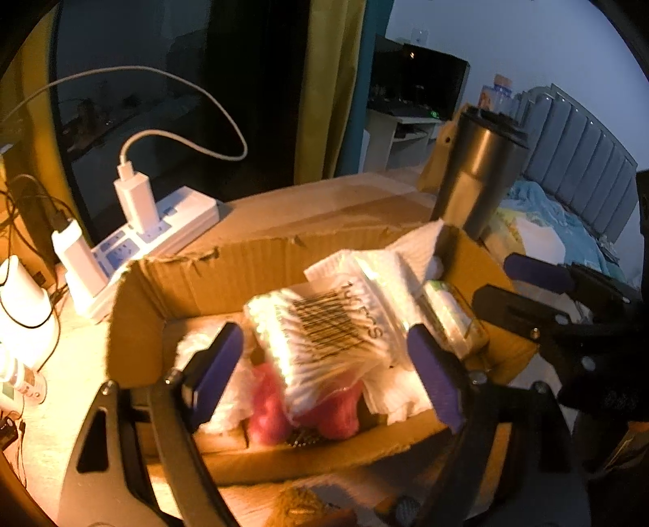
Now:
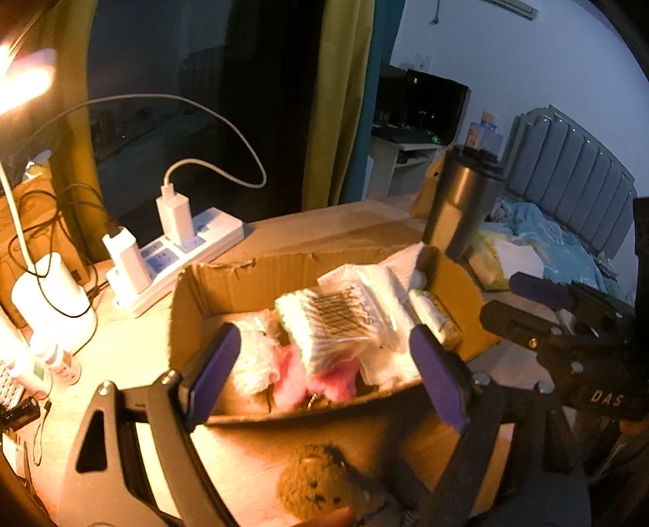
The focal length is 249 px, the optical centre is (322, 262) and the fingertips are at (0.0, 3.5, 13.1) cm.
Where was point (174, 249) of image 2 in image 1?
[136, 239]
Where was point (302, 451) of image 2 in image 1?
[289, 500]
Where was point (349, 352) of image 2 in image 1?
[347, 377]
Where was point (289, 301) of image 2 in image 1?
[263, 307]
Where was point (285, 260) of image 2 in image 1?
[259, 247]
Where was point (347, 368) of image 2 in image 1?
[346, 396]
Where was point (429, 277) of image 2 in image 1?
[446, 264]
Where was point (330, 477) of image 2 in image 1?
out of view
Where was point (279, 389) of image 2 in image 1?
[255, 425]
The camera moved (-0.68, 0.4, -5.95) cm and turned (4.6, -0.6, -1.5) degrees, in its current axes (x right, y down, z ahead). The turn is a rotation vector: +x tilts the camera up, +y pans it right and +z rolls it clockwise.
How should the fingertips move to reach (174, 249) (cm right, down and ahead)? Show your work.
Same point in image 1: (136, 239)
Lens distortion: too large to triangulate
Depth by eye ≈ 26.1 cm
Right of the camera ≈ -17.7 cm
Down from the camera ≈ -1.6 cm
Offset = (right, down, depth) - fingertips = (-17.7, -1.6, 26.1) - (0.0, 3.5, 13.1) = (-17.7, -5.1, 13.0) cm
Between the fingers? no
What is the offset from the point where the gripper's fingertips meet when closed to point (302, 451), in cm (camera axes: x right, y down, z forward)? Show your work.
Same point in image 1: (289, 500)
Lens distortion: too large to triangulate
Depth by eye ≈ 13.6 cm
Right of the camera ≈ -1.3 cm
Down from the camera ≈ 13.1 cm
Offset = (right, down, depth) - fingertips = (-1.3, 13.1, 13.6) - (0.0, 3.5, 13.1) = (-1.3, 9.6, 0.5) cm
Between the fingers? no
